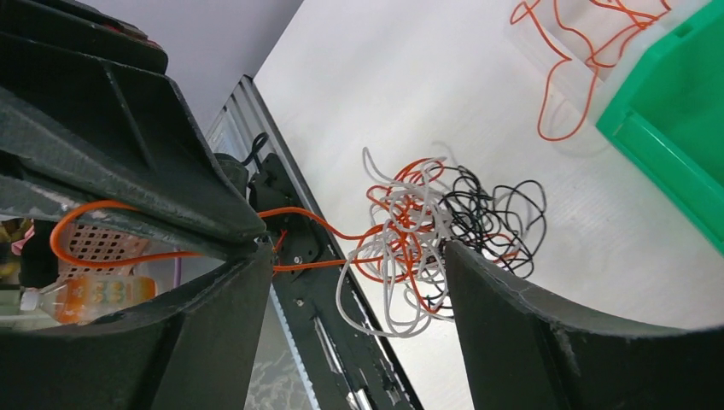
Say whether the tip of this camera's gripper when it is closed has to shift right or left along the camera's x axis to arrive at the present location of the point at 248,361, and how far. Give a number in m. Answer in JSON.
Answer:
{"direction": "left", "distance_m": 0.034}

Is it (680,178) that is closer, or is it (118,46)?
(118,46)

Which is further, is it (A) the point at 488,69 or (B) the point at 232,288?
(A) the point at 488,69

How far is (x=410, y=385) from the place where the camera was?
1.164 feet

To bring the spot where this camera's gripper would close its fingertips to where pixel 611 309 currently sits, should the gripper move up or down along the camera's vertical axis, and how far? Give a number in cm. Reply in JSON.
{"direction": "down", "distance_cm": 5.7}

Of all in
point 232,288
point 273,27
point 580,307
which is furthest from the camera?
point 273,27

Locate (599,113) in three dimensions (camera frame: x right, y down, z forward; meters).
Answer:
(0.166, -0.065, 0.254)

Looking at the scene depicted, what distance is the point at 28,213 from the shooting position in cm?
10.5

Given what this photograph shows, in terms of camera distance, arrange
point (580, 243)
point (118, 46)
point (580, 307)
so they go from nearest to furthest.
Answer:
point (580, 307) < point (118, 46) < point (580, 243)

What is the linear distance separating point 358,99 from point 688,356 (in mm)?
457

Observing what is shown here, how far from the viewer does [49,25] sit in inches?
4.48

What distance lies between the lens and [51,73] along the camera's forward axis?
0.115 m

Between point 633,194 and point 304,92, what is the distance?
0.430 m

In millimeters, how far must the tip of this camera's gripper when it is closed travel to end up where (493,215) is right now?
218

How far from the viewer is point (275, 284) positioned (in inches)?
19.76

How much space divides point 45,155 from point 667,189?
0.997 feet

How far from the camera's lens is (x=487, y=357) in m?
0.100

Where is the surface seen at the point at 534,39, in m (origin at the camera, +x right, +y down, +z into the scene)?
(0.158, -0.150, 0.330)

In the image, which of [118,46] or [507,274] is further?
[118,46]

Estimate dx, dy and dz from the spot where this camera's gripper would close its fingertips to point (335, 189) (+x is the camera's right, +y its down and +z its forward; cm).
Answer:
(-2.9, -3.9, 32.0)

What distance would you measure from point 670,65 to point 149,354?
11.20 inches

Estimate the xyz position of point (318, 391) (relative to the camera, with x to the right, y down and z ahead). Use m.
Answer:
(-0.049, 0.214, 0.425)

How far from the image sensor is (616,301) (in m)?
0.261

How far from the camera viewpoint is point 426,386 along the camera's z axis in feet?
1.127

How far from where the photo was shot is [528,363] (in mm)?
75

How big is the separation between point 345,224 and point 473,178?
168mm

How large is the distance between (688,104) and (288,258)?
1.386 feet
